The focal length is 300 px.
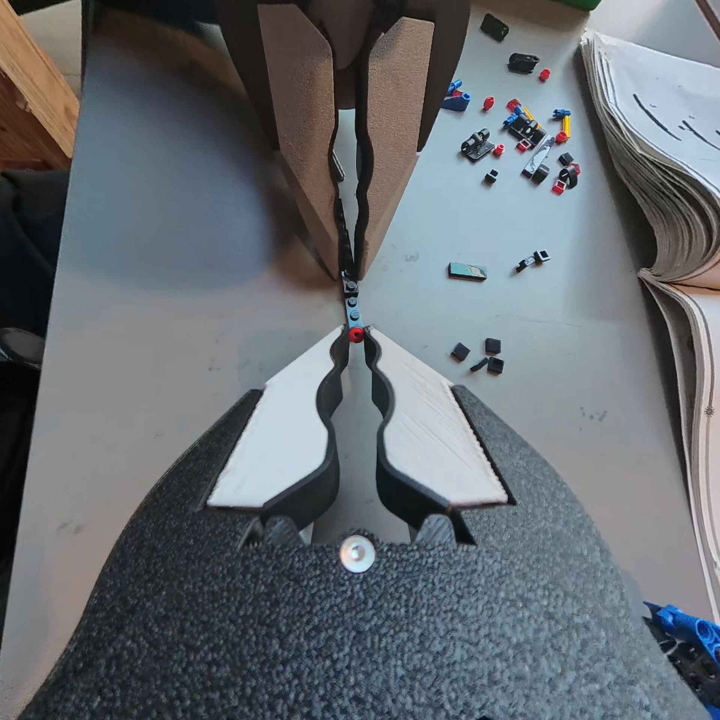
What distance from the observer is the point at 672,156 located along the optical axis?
7.66 inches

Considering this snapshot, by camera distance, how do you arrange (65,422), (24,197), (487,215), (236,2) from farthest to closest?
(24,197) > (487,215) > (65,422) > (236,2)

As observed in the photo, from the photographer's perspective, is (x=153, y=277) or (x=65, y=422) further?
(x=153, y=277)

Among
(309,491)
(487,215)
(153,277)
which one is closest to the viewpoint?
(309,491)

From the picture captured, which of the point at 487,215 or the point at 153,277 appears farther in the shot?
the point at 487,215

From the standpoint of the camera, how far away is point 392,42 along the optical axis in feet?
0.373

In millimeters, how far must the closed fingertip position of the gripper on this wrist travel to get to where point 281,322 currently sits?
42

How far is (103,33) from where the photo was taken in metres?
0.190

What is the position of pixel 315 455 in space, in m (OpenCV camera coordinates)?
(-0.011, 0.023, 0.073)

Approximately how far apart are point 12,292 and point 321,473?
0.832 ft

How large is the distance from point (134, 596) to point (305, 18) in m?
0.170

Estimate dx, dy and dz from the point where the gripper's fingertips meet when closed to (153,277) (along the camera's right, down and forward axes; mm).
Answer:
(-105, -28, 2)

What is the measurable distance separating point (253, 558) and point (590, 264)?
254 millimetres

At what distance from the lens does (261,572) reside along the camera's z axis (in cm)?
4.9

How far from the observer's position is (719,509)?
0.167 meters

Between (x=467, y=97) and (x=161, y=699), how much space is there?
0.316m

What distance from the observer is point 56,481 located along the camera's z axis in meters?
0.124

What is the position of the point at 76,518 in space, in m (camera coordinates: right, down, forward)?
(-0.114, 0.064, 0.122)

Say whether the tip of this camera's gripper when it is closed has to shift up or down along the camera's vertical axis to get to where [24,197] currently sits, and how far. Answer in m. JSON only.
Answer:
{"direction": "up", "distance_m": 0.125}

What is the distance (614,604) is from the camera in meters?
0.049

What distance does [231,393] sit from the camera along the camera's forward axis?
5.72 inches

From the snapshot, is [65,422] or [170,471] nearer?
[170,471]

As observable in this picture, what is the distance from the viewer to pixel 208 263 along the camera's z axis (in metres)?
0.161

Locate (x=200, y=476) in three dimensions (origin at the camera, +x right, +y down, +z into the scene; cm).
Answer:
(-3.6, 2.6, 6.8)

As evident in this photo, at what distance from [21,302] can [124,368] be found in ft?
0.419

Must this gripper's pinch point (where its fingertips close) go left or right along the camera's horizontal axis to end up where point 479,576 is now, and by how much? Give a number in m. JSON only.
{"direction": "right", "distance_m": 0.020}

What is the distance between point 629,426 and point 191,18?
38.1 centimetres
